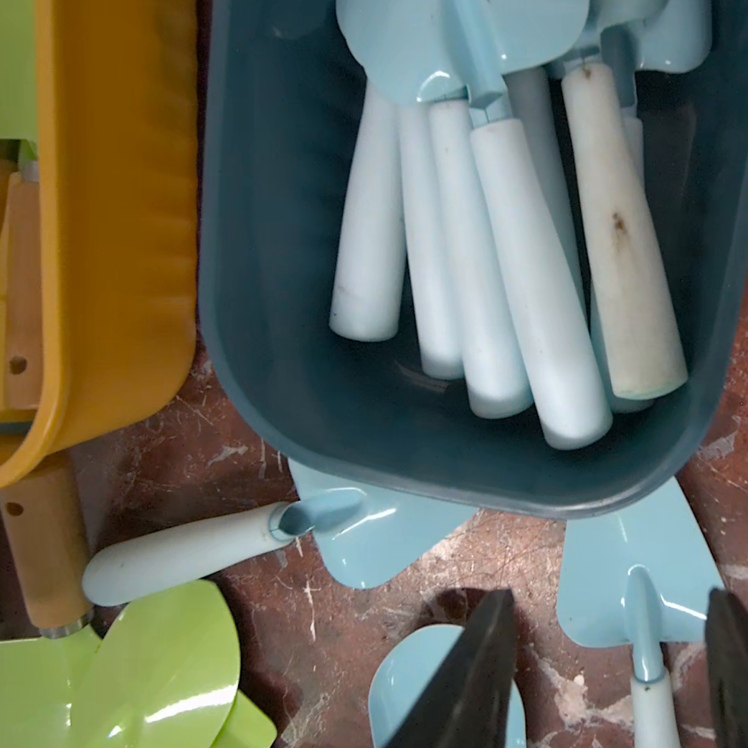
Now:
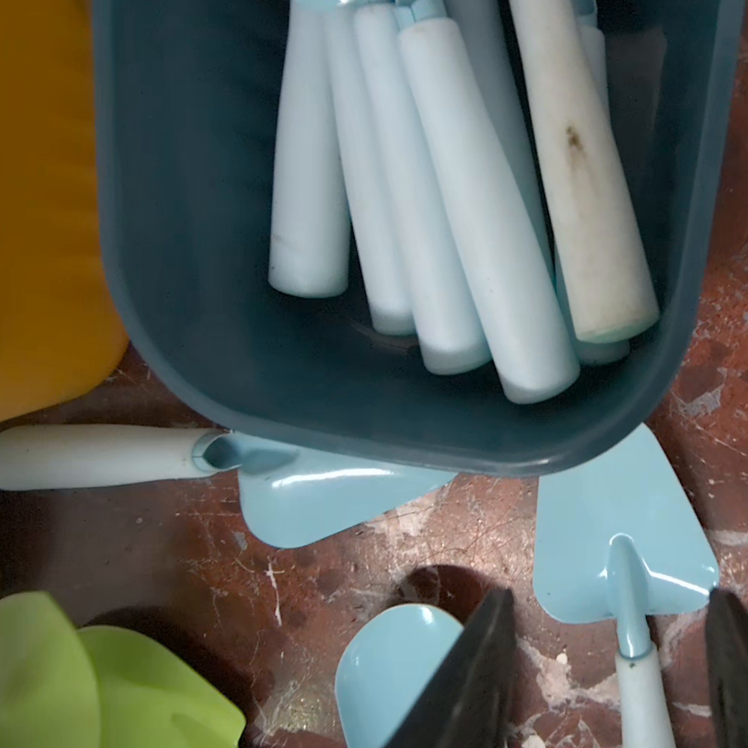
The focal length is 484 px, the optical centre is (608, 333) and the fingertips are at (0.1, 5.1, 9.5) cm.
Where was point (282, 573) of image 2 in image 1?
[319, 591]
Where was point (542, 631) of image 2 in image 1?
[561, 653]
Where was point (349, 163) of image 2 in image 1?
[413, 230]
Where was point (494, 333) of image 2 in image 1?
[540, 388]
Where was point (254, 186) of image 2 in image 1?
[322, 240]
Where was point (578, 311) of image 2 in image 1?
[617, 372]
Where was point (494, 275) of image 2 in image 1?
[543, 338]
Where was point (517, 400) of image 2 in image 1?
[557, 446]
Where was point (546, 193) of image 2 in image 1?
[591, 267]
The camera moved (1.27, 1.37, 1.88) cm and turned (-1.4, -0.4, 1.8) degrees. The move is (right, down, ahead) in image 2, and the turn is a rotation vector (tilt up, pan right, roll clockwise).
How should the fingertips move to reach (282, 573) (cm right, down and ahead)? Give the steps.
Same point in image 1: (319, 591)
Lens distortion: small
Without the rotation = (319, 591) rotated by (1.4, 0.4, -1.8) degrees = (335, 584)
Shift in x = 335 - 282 = 53 px
Pixels from centre = 335 - 608 = -273 px
Depth = (focal length * move right - pixels from centre * move ahead) / shift = (484 * 1.27 - (-273) * 1.88) / 53 = (614.68 - (-513.24)) / 53 = 1127.92 / 53 = 21.3 cm
Right of the camera: about -14.4 cm
Down from the camera: about 9.9 cm
From the fingertips = (right, down, depth) - fingertips = (-14.4, 9.9, 21.3) - (0.1, 5.1, 9.5) = (-14.5, 4.8, 11.8) cm
If I closed now, would that point be between the fingertips? no
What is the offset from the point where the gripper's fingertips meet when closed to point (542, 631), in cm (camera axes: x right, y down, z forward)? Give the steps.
Same point in image 1: (561, 653)
Lens distortion: small
Without the rotation = (561, 653) rotated by (1.4, 0.4, -1.8) degrees = (575, 637)
Shift in x = 575 - 542 = 33 px
Pixels from centre = 575 - 608 = -33 px
Depth = (focal length * move right - pixels from centre * move ahead) / shift = (484 * 1.27 - (-33) * 1.88) / 33 = (614.68 - (-62.04)) / 33 = 676.72 / 33 = 20.5 cm
Right of the camera: about -2.8 cm
Down from the camera: about 11.8 cm
From the fingertips = (right, down, depth) - fingertips = (-2.8, 11.8, 20.5) - (0.1, 5.1, 9.5) = (-2.9, 6.7, 11.0) cm
If I closed now, would that point be between the fingertips? no
